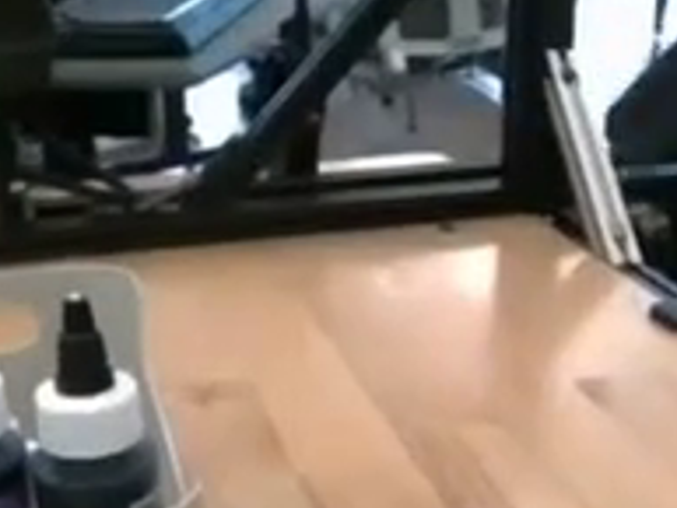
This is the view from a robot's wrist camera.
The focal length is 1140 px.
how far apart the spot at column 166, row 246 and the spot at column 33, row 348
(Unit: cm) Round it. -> Best guess: 29 cm.
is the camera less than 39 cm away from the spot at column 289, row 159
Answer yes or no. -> No
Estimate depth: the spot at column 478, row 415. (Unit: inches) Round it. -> The spot at column 478, row 415 sits about 19 in away.
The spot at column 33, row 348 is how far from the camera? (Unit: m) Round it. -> Roughly 0.43 m from the viewpoint.
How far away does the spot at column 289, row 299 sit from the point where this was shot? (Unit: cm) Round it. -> It's 63 cm away.
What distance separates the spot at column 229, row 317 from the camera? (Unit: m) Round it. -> About 0.61 m from the camera.
